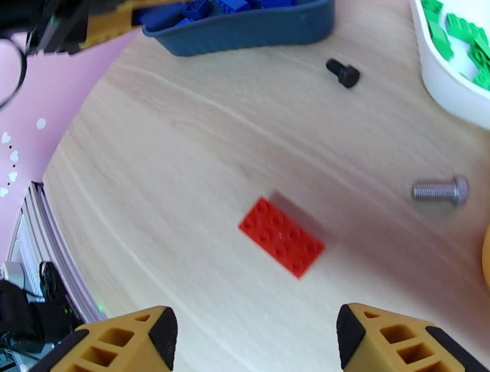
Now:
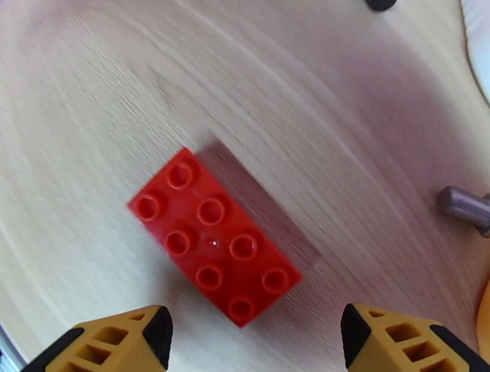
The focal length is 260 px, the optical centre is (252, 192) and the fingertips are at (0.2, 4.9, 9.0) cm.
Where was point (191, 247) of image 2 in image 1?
[270, 238]
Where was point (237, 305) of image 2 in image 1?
[294, 263]
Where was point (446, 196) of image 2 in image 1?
[413, 188]
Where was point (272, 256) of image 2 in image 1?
[308, 237]
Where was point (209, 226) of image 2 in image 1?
[277, 228]
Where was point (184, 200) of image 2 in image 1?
[264, 218]
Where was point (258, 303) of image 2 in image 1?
[304, 262]
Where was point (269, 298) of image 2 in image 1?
[309, 258]
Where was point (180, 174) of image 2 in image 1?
[260, 207]
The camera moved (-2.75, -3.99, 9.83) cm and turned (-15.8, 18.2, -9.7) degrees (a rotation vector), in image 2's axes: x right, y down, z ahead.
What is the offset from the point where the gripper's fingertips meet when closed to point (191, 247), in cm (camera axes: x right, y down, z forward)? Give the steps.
Same point in image 1: (270, 238)
Lens distortion: small
With the camera's turn undone = (270, 238) rotated by (15.8, -18.2, 9.7) degrees = (184, 161)
Parallax in y = 161 - 247 = -86 px
Pixels from centre = 161 - 192 = -31 px
Depth = (focal length * move down - pixels from centre * move ahead) / parallax = (260 * (-3.99) - (-31) * 9.83) / (-86) = (-1037.4 - (-304.73)) / (-86) = -732.67 / (-86) = 8.5 cm
Right of the camera = (x - centre x) * depth / focal length = (191 - 252) * 8.5 / 260 = -2.0 cm
Down from the camera = (y - centre y) * depth / focal length = (247 - 192) * 8.5 / 260 = 1.8 cm
Offset = (right, down, depth) - fingertips = (-2.0, 1.8, 8.5) - (0.2, 4.9, 9.0) = (-2.2, -3.1, -0.5) cm
Would the fingertips close on that exact spot? no
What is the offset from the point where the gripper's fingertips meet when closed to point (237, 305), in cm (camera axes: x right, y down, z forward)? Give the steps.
Same point in image 1: (294, 263)
Lens distortion: small
With the camera's turn undone = (294, 263) rotated by (15.8, -18.2, 9.7) degrees = (204, 188)
Parallax in y = 188 - 305 = -117 px
Pixels from centre = 188 - 192 = -4 px
Depth = (focal length * move down - pixels from centre * move ahead) / parallax = (260 * (-3.99) - (-4) * 9.83) / (-117) = (-1037.4 - (-39.32)) / (-117) = -998.08 / (-117) = 8.5 cm
Right of the camera ≈ -0.5 cm
Down from the camera ≈ 4.0 cm
Offset = (right, down, depth) - fingertips = (-0.5, 4.0, 8.5) - (0.2, 4.9, 9.0) = (-0.7, -0.9, -0.5) cm
Would the fingertips close on that exact spot? maybe
